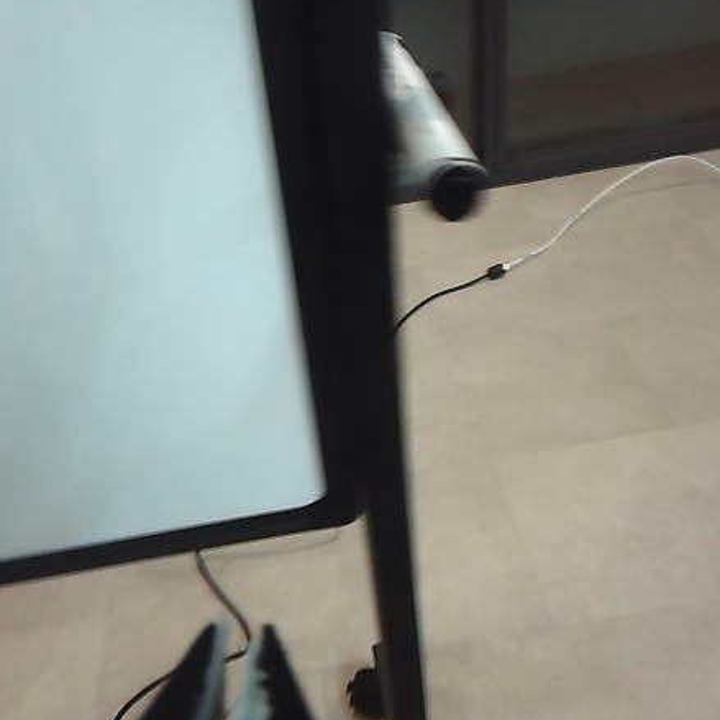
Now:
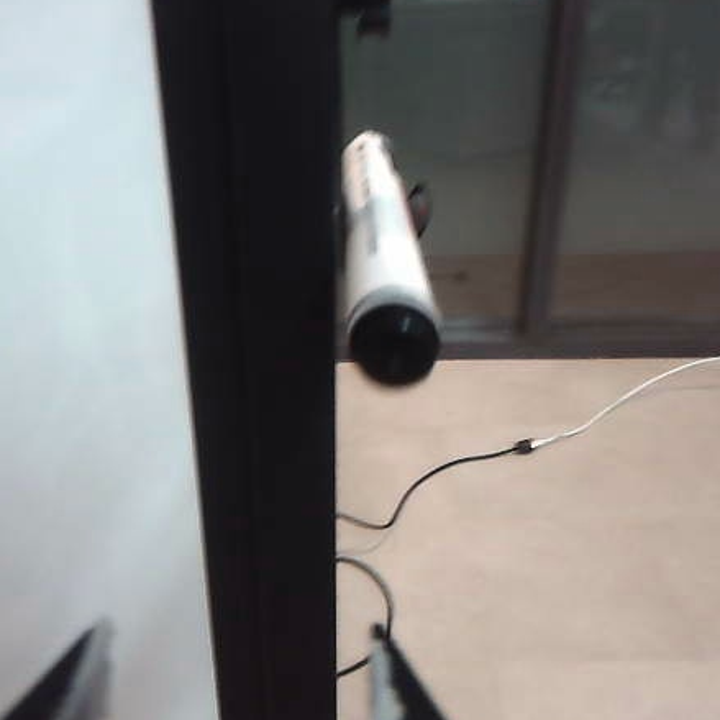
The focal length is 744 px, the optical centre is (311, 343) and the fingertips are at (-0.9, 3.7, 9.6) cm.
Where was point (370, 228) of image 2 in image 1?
[420, 115]
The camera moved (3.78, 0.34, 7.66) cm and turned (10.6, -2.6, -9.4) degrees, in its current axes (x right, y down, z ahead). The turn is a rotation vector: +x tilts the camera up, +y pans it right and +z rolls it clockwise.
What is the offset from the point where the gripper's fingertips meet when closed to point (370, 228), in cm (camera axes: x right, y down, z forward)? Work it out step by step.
In image 1: (420, 115)
Lens distortion: small
Corrected for the turn = (420, 115) rotated by (-10.6, 2.6, 9.4) degrees = (474, 280)
Disparity in x = 474 − 370 = 104 px
Pixels from centre = 474 − 311 = 163 px
Depth = (focal length × move right − pixels from centre × move ahead) / disparity = (744 × 3.78 − 163 × 7.66) / 104 = (2812.32 − 1248.58) / 104 = 1563.74 / 104 = 15.0 cm
Right of the camera = (x − centre x) × depth / focal length = (370 − 311) × 15.0 / 744 = 1.2 cm
Down from the camera = (y − centre y) × depth / focal length = (228 − 343) × 15.0 / 744 = -2.3 cm
From the fingertips = (right, down, depth) − fingertips = (1.2, -2.3, 15.0) − (-0.9, 3.7, 9.6) = (2.1, -6.0, 5.4) cm
Between the fingers? no
